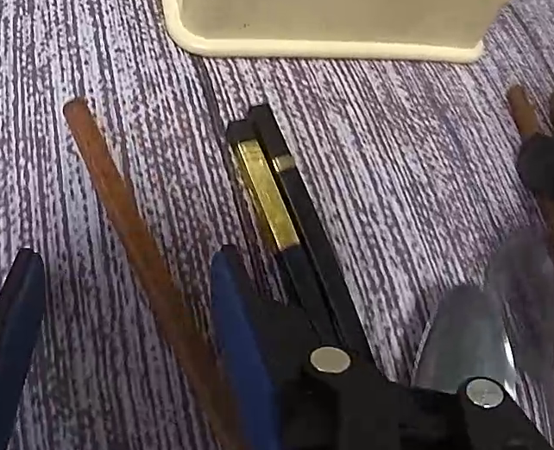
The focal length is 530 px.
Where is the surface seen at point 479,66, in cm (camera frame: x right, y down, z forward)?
(8.5, -5.9, 19.9)

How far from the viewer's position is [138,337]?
121 mm

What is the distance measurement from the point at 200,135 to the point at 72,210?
43 millimetres

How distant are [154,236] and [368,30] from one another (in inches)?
3.96

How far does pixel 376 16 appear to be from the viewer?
165 mm

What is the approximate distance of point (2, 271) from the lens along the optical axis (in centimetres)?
11.6

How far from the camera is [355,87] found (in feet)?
0.569

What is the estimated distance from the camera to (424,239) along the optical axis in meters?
0.156

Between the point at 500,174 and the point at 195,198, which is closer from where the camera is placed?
the point at 195,198

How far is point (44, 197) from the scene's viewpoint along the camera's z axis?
0.416 feet

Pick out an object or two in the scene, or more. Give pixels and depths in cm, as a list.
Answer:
- single brown chopstick (128, 221): 13.1 cm
- metal spoon (469, 342): 12.4 cm

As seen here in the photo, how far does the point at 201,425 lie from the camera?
117mm

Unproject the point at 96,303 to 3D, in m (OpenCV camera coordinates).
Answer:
(-0.042, 0.020, 0.121)

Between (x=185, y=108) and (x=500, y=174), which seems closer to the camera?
(x=185, y=108)

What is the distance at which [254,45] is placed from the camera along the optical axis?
163 mm

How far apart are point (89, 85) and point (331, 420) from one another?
0.387 feet

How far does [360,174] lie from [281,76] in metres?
0.041

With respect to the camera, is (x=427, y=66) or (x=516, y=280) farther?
(x=427, y=66)
